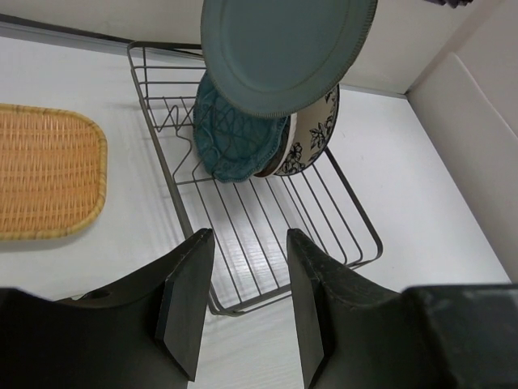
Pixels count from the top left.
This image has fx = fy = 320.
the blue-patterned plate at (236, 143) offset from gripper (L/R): Left 1in.
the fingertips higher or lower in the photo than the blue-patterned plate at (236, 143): Lower.
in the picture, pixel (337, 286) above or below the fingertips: Below.
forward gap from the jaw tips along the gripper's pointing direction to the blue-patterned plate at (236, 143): 11in.
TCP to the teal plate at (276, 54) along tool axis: 10in.
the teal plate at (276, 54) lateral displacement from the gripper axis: Right 1in.
